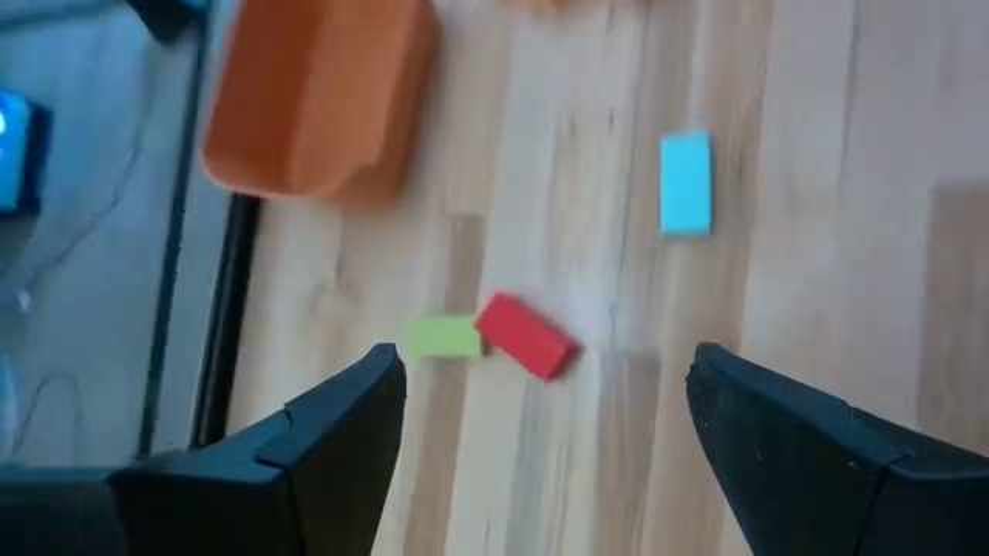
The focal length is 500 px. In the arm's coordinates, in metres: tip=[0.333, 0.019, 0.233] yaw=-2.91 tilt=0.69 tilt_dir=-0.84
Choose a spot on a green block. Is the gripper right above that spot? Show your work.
Green block: at (444, 337)
Going straight down, the gripper lands at: (650, 391)
Offset right in the image: about -0.137 m
Offset up in the image: about 0.039 m
Image right, in the arm's axes = (cos(yaw), sin(yaw)) = (cos(-2.91), sin(-2.91)) = (-0.973, -0.230)
Image up, in the arm's axes = (-sin(yaw), cos(yaw)) = (0.230, -0.973)
Move = offset right * image right + offset up * image up = -0.137 * (-0.973, -0.230) + 0.039 * (0.230, -0.973) = (0.142, -0.006) m
Target = tip + move = (0.333, 0.019) + (0.142, -0.006) = (0.475, 0.013) m
Distance to move = sqrt(0.142^2 + (-0.006)^2) = 0.142 m
Lined up (within 0.02 m)? 0.142 >= 0.02, so no
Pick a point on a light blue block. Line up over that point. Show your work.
Light blue block: at (685, 149)
Going straight down, the gripper lands at: (650, 391)
Offset right in the image: about 0.035 m
Offset up in the image: about 0.147 m
Image right, in the arm's axes = (cos(yaw), sin(yaw)) = (cos(-2.91), sin(-2.91)) = (-0.973, -0.230)
Image up, in the arm's axes = (-sin(yaw), cos(yaw)) = (0.230, -0.973)
Move = offset right * image right + offset up * image up = 0.035 * (-0.973, -0.230) + 0.147 * (0.230, -0.973) = (0.000, -0.151) m
Target = tip + move = (0.333, 0.019) + (0.000, -0.151) = (0.333, -0.132) m
Distance to move = sqrt(0.000^2 + (-0.151)^2) = 0.151 m
Lined up already (within 0.02 m)? 0.151 >= 0.02, so no
